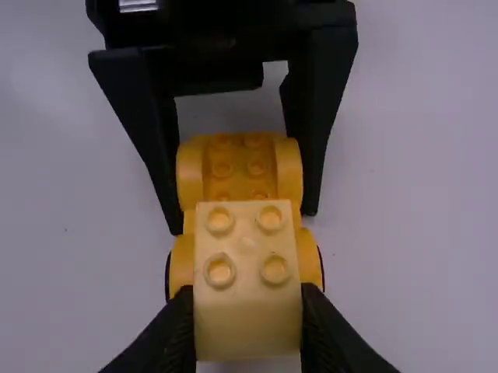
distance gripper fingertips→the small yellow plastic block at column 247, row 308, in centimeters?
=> 0.7
